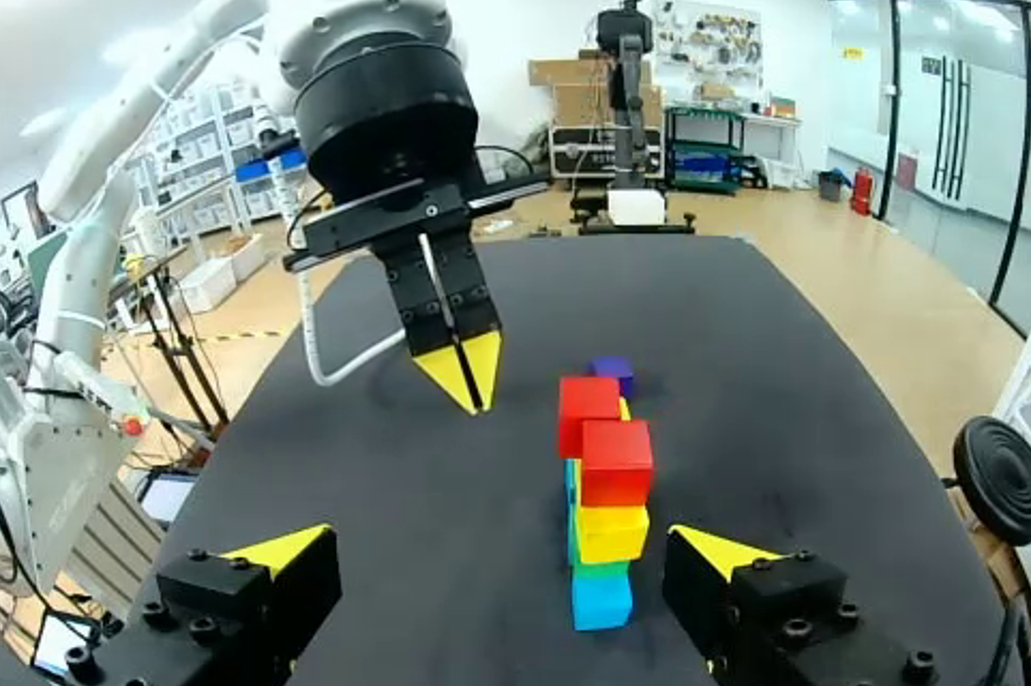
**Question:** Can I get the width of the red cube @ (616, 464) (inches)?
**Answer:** It's about 1.2 in across.

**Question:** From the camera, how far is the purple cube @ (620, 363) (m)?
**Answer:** I'd estimate 0.390 m.

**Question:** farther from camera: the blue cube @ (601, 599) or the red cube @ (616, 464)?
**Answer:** The blue cube is further.

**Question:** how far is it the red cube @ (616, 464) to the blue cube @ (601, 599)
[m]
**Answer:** My estimate is 0.089 m.

